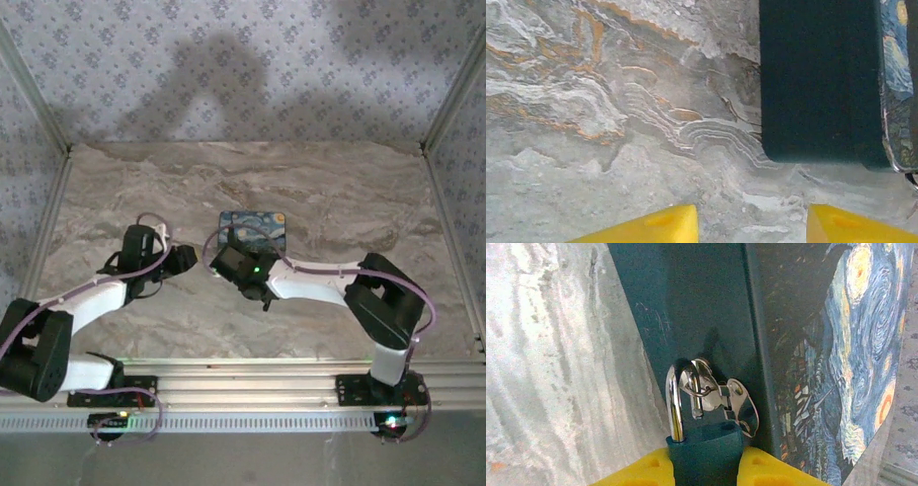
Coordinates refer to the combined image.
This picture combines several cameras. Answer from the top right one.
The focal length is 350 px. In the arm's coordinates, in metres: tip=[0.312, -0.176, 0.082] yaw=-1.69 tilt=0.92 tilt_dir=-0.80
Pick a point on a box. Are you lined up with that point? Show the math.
Box: pixel (813, 40)
Where the gripper would land, going straight down: (648, 205)
Gap right in the image ≈ 0.058 m
Gap up in the image ≈ 0.074 m
Image right, in the arm's axes = (cos(yaw), sin(yaw)) = (cos(-1.69), sin(-1.69)) = (-0.119, -0.993)
Image up, in the arm's axes = (-sin(yaw), cos(yaw)) = (0.993, -0.119)
Move = gap right * image right + gap up * image up = 0.058 * (-0.119, -0.993) + 0.074 * (0.993, -0.119) = (0.067, -0.066) m
Target = tip + move = (0.312, -0.176) + (0.067, -0.066) = (0.379, -0.242) m
Distance to move = sqrt(0.067^2 + (-0.066)^2) = 0.094 m
Lined up (within 0.02 m)? 0.094 >= 0.02, so no
